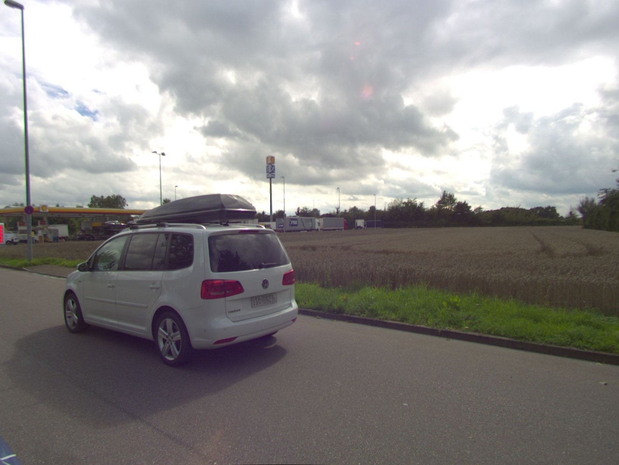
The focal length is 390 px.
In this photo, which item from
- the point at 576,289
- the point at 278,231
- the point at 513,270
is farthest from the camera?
the point at 513,270

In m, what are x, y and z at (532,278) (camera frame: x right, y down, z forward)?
(3.95, 0.80, 7.18)

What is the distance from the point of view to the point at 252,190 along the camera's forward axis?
457 centimetres

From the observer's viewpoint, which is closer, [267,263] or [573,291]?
[267,263]

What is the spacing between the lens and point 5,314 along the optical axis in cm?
742

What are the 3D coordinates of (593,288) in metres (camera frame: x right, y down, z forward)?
(4.54, 0.88, 6.53)

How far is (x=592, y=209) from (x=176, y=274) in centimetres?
7477

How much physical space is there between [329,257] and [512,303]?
3701mm

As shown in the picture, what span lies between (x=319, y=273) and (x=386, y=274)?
4.47m

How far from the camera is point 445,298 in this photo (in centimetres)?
685

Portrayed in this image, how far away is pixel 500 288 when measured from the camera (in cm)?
719

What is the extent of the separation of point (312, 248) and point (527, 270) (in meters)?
5.98

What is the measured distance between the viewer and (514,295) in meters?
7.19

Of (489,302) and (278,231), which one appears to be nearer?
(278,231)

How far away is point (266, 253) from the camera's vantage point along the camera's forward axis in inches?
148

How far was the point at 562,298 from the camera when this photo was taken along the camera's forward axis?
22.1ft

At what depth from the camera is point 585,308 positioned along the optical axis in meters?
6.52

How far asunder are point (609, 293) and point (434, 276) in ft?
8.75

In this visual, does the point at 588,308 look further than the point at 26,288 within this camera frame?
No

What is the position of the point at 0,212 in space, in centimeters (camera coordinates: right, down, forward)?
(-5159, -314, 6092)

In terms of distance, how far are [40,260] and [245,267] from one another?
19.7 metres

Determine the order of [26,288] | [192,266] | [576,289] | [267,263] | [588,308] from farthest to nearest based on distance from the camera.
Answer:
[26,288] > [576,289] > [588,308] > [192,266] > [267,263]

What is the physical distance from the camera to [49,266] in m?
17.6
